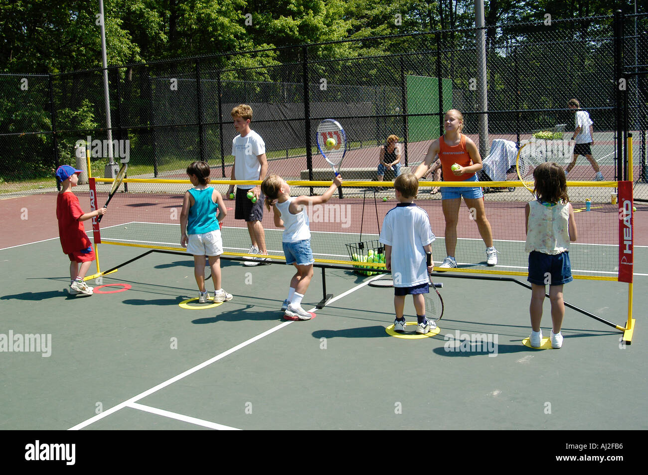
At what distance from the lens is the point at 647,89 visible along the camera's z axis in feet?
55.5

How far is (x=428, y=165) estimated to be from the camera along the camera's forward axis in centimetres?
715

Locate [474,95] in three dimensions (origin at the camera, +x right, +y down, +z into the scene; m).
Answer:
(6.09, -5.77, 24.84)

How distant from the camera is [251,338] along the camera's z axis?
5.55 m

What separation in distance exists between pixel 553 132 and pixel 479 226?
9.94 m

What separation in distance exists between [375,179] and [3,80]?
1602 cm

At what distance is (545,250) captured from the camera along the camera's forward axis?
15.8 ft

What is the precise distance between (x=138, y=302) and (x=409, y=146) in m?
23.6

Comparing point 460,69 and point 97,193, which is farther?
point 460,69

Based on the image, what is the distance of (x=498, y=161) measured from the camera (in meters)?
13.5

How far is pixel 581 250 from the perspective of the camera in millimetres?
8367

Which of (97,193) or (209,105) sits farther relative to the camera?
(209,105)

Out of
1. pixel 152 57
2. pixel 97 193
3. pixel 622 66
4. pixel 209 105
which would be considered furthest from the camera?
pixel 152 57

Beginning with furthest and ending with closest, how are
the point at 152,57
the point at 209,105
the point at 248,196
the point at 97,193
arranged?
1. the point at 152,57
2. the point at 209,105
3. the point at 97,193
4. the point at 248,196

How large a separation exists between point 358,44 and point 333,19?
187 inches

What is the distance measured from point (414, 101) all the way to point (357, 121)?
8604 mm

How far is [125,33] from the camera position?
26422 millimetres

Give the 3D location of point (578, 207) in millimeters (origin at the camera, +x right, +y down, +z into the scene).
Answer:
(4904, -572, 11812)

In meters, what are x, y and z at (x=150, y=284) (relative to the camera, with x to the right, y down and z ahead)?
(-2.19, 0.59, 7.74)

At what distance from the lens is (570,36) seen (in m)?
21.1

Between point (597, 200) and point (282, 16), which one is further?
point (282, 16)

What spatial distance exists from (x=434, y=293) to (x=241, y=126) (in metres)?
3.52

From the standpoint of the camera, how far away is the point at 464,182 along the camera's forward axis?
594cm
